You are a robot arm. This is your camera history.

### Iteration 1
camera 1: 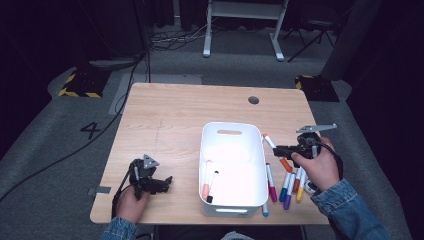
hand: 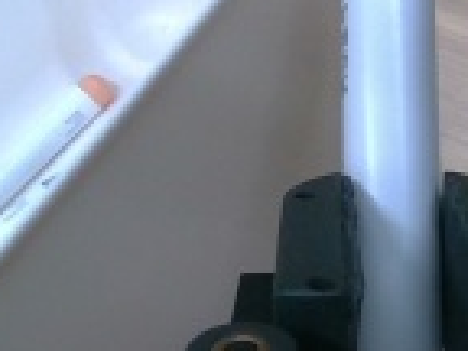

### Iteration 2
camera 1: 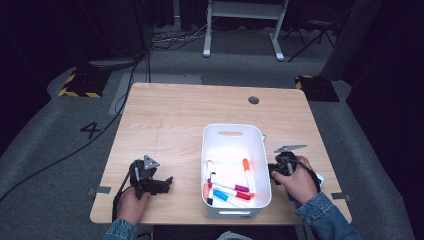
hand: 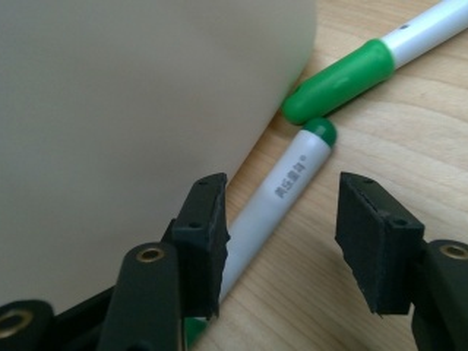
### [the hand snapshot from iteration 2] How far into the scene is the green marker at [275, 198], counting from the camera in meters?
0.122 m.

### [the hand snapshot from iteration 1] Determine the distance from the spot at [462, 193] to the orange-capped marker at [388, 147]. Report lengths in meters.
0.011 m.

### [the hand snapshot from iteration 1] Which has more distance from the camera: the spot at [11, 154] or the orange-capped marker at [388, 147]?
The spot at [11, 154].

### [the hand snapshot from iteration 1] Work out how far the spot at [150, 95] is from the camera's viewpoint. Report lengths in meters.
0.116 m.

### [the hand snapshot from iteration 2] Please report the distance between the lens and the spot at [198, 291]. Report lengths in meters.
0.075 m.

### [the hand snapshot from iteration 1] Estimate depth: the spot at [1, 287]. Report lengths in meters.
0.113 m.

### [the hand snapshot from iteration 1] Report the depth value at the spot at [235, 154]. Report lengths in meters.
0.142 m.

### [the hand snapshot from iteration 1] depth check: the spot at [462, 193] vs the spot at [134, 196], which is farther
The spot at [134, 196].

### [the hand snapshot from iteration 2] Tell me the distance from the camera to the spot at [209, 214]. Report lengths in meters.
0.078 m.

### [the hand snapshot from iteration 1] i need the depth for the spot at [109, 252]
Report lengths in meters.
0.127 m.

